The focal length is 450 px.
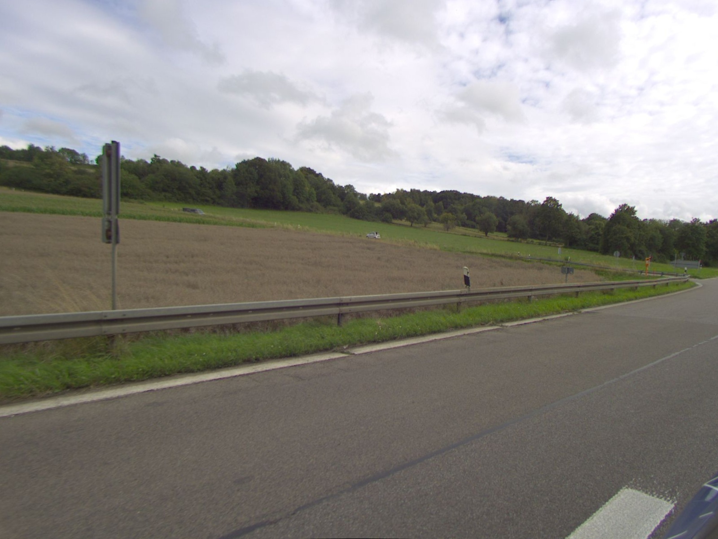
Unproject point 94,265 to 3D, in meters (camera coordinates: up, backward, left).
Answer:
(0.22, -25.64, 15.19)

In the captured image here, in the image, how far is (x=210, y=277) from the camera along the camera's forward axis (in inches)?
952

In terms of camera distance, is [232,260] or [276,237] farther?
[276,237]

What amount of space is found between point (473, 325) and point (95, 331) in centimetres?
757

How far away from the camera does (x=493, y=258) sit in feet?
204

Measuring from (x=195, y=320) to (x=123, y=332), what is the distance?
0.94m

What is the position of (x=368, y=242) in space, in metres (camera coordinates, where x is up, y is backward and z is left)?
(3.82, -65.99, -1.38)

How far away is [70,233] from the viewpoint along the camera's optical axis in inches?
1671

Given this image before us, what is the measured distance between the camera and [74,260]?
86.6 feet

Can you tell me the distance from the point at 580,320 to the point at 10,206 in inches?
2858

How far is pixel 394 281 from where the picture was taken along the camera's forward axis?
30686 millimetres

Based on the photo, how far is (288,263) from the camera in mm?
35734

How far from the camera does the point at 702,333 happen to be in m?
9.85

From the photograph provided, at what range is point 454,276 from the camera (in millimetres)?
36956

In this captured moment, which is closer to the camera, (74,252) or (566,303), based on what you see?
(566,303)

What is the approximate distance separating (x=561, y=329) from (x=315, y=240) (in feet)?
174

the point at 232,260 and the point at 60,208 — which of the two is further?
the point at 60,208

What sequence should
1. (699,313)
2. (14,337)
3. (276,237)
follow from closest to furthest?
(14,337) < (699,313) < (276,237)

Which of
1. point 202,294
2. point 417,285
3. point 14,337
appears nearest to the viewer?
point 14,337

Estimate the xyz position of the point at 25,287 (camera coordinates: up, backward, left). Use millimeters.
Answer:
(-586, -15555, 11597)

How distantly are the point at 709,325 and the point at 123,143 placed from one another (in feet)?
43.9

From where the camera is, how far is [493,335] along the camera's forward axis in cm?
911

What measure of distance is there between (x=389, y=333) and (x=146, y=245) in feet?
115
